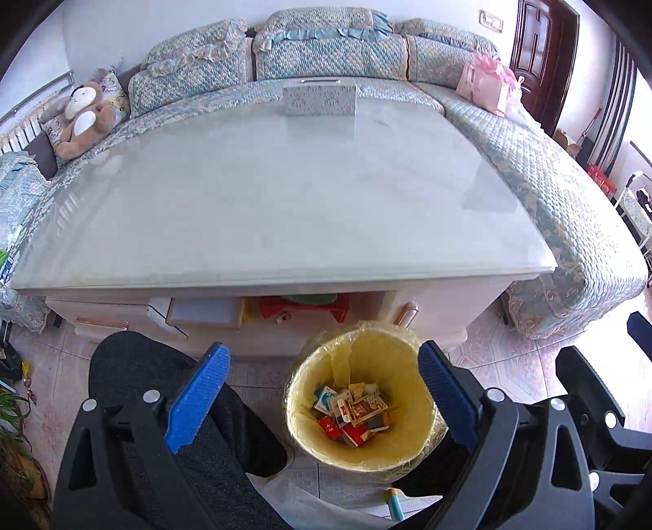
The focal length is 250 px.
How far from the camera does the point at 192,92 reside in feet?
3.63

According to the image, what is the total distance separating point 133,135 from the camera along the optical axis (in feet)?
2.76

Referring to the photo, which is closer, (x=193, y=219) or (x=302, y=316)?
(x=193, y=219)

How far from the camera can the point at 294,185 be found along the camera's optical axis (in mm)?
375

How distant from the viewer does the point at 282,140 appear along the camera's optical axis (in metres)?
0.47

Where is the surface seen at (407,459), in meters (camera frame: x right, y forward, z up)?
(0.129, 0.289, -0.282)

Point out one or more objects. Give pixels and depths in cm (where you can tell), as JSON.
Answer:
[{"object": "teddy bear", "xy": [83, 118]}, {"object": "yellow bag", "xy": [415, 440], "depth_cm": 32.6}, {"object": "red tray", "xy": [306, 305], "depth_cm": 55.9}, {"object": "white glass-topped coffee table", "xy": [284, 196]}, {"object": "patterned tissue box", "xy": [318, 97], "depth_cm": 52.1}]

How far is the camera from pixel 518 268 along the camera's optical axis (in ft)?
0.93

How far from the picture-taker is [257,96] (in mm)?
905

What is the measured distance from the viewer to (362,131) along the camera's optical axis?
49.5cm

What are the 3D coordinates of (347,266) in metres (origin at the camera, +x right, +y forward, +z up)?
(0.028, 0.287, 0.009)

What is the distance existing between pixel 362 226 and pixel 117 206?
1.663 feet

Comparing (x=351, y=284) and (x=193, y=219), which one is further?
(x=193, y=219)

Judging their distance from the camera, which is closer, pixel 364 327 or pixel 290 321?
pixel 364 327

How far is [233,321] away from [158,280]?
0.824 feet

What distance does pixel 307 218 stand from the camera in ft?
1.09

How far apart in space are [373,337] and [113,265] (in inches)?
18.29

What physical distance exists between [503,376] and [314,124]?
922 millimetres
